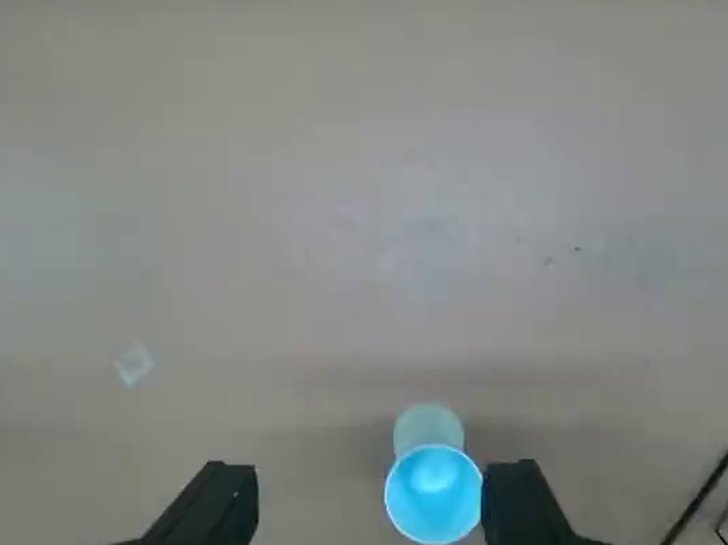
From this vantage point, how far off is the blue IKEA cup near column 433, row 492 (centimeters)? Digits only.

49.0

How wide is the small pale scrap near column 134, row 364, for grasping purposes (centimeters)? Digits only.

4.6

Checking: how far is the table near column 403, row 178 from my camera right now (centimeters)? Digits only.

54.7

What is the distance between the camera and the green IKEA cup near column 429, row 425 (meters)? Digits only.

0.501

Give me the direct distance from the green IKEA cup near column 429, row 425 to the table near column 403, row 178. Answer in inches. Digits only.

9.9

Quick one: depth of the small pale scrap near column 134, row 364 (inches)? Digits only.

22.5

